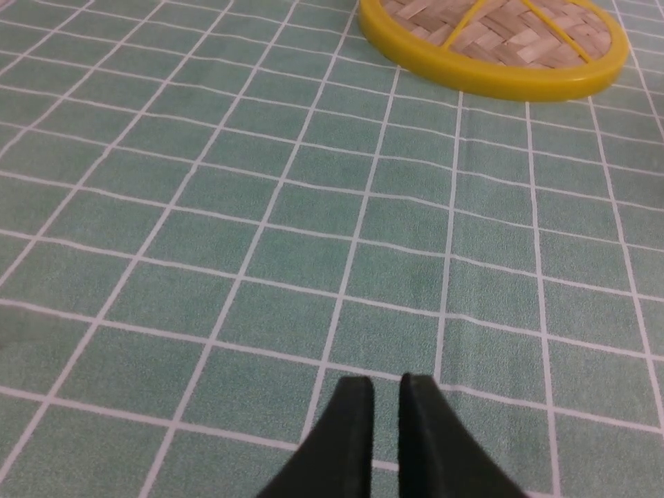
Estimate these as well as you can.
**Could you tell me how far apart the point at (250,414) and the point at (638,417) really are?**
About 15.7 centimetres

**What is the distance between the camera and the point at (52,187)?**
About 32.2 centimetres

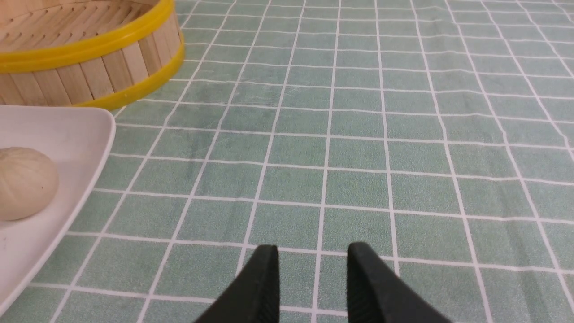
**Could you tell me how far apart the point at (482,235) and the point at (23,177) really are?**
About 27.2 centimetres

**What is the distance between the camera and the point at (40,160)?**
About 25.3 centimetres

